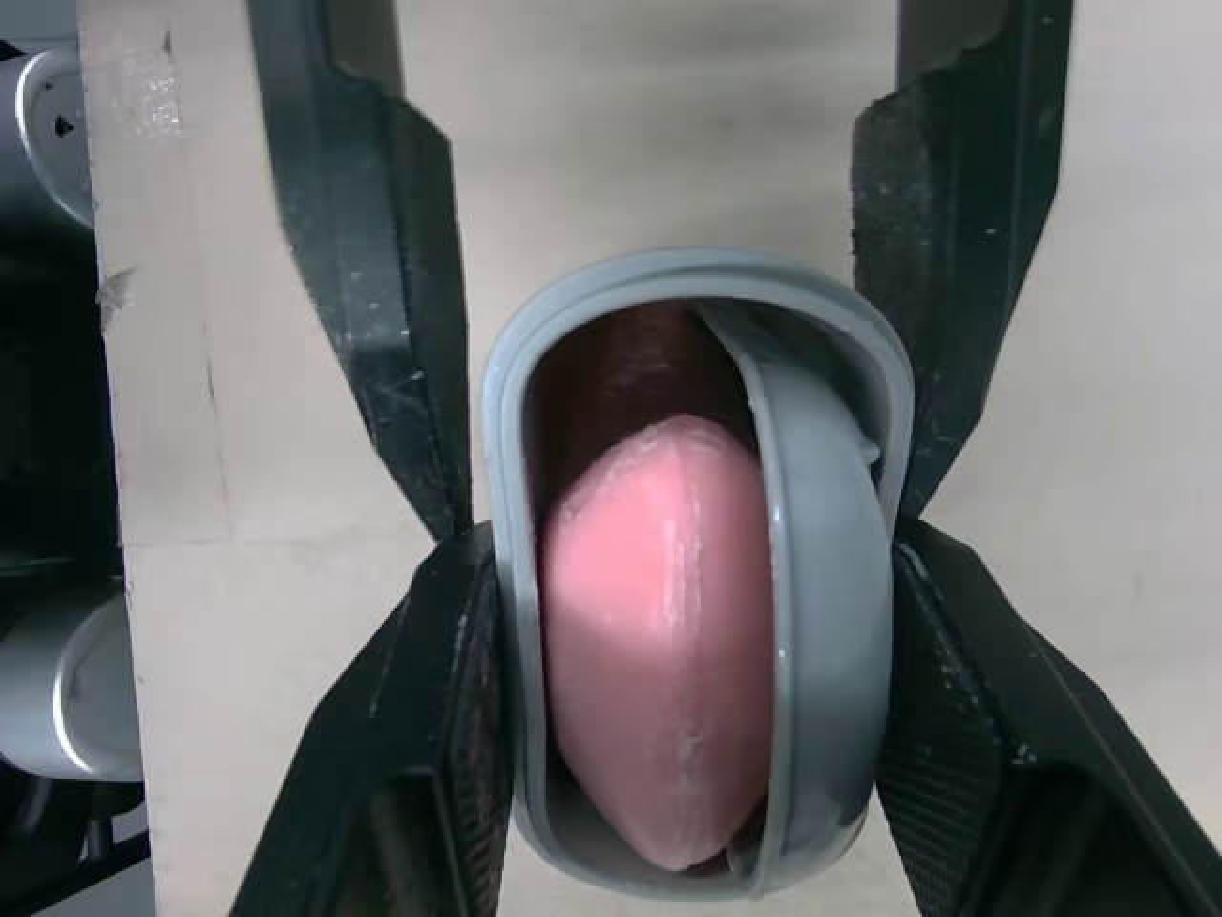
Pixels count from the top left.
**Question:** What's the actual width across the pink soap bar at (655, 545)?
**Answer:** 2.1 centimeters.

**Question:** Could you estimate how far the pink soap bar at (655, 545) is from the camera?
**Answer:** 6.2 centimeters.

